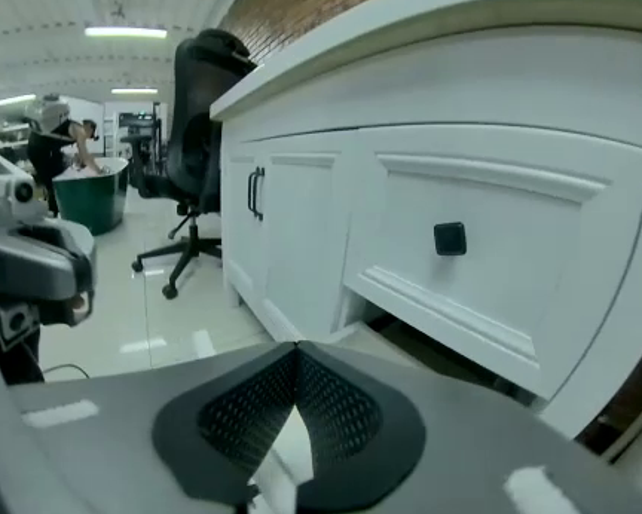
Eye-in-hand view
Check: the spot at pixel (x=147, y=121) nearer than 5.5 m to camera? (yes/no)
yes

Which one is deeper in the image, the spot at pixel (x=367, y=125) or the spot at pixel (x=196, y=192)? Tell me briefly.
Looks like the spot at pixel (x=196, y=192).

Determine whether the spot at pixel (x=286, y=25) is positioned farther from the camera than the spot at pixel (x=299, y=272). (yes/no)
yes

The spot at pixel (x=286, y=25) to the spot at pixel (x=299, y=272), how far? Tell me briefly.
Estimated: 1.496 m.

